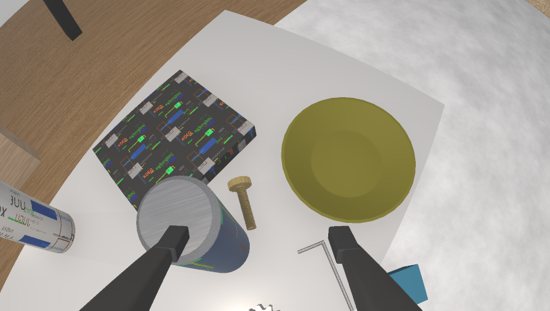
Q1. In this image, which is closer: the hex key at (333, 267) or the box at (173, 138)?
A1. hex key

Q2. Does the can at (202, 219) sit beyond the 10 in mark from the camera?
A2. No

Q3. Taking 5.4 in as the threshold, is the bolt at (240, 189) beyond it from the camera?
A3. Yes

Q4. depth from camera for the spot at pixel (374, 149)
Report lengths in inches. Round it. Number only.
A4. 12

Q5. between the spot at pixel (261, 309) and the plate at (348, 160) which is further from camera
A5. plate at (348, 160)

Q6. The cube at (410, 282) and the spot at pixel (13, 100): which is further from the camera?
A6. spot at pixel (13, 100)

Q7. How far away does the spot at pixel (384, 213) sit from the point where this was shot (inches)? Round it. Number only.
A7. 10

